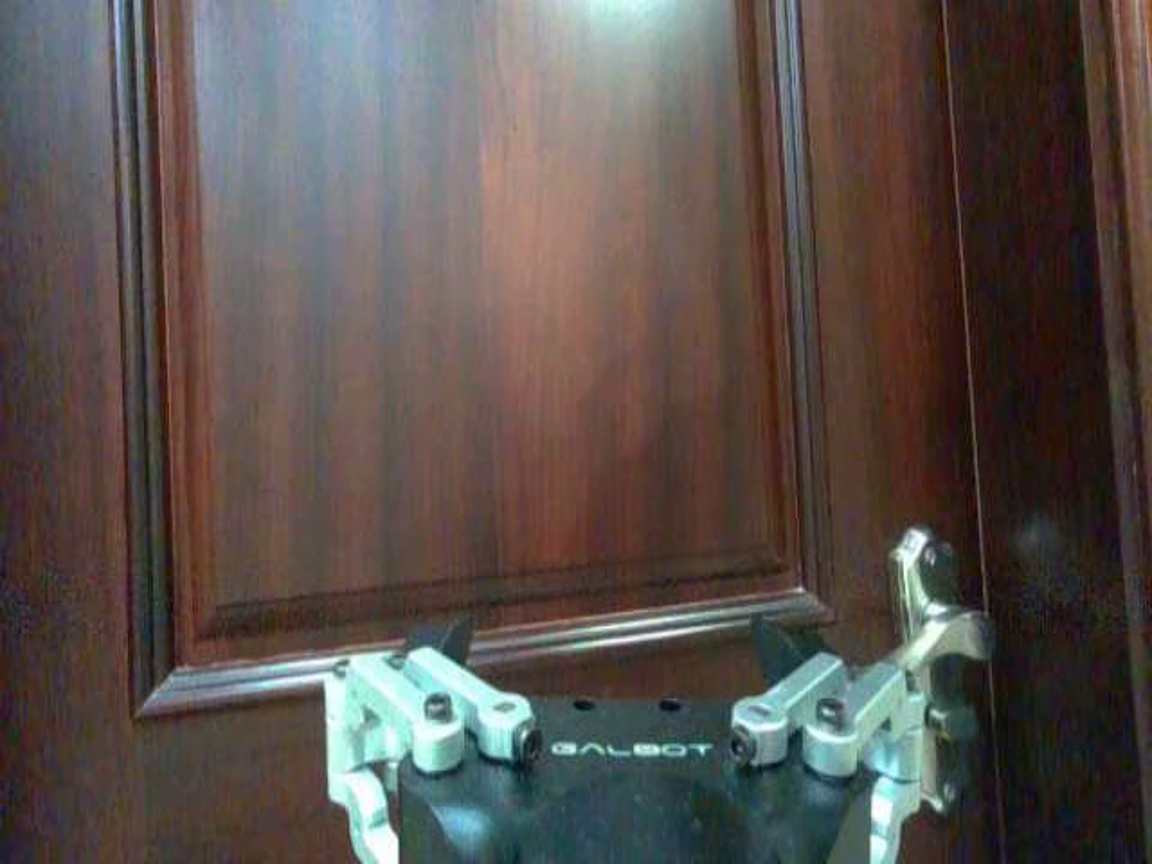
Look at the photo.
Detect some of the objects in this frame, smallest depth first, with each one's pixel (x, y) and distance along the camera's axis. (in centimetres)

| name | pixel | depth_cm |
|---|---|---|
| metal door handle | [951, 630] | 35.9 |
| brown wooden door | [612, 337] | 38.7 |

